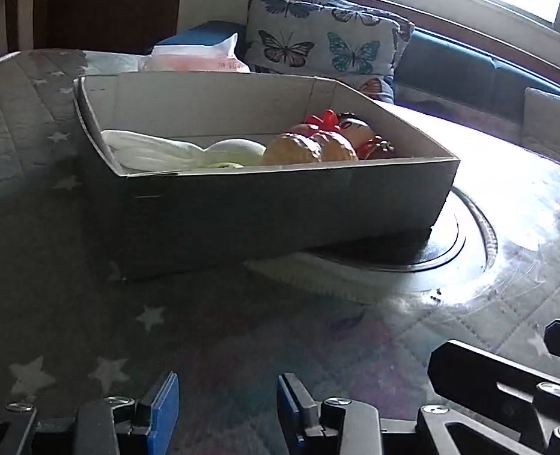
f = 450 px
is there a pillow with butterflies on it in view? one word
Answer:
Yes
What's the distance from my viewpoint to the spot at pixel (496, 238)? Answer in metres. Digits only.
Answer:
0.397
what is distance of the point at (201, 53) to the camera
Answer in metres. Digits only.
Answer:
0.475
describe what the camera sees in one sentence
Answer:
An open dark box with a pale leafy-looking item and some brown and red items sits on a star-patterned surface, with a butterfly pillow and blue seating behind it and gripper parts in the foreground.
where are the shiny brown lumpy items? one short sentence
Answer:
They are inside the open box, next to some red items.
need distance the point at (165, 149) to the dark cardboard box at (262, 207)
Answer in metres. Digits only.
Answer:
0.090
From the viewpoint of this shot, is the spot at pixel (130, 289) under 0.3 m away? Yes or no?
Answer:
Yes
